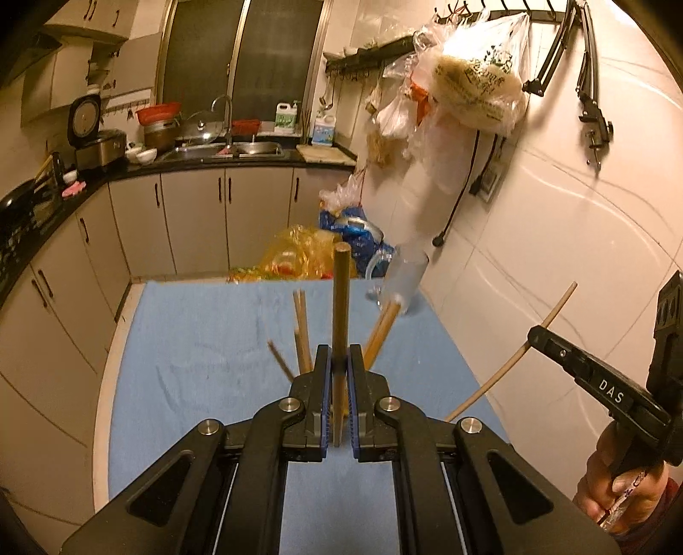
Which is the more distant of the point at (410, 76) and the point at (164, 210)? the point at (164, 210)
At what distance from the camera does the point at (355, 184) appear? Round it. 118 centimeters
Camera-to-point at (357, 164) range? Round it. 131 centimeters
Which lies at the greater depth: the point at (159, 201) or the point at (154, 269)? the point at (154, 269)
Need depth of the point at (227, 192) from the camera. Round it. 124 centimeters
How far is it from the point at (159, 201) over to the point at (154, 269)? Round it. 48 centimeters
